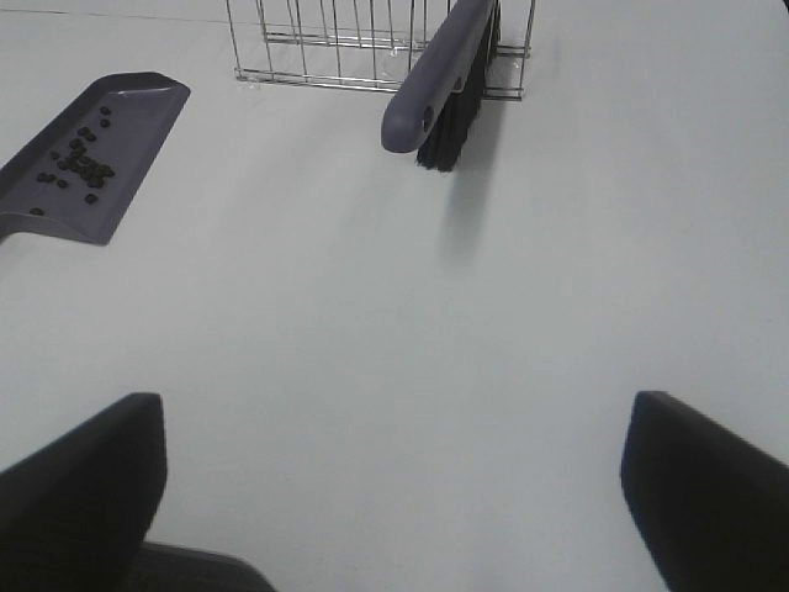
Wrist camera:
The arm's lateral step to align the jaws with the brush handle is 3.7 centimetres right.
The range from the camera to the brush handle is 41.7 centimetres.
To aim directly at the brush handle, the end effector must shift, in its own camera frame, up.
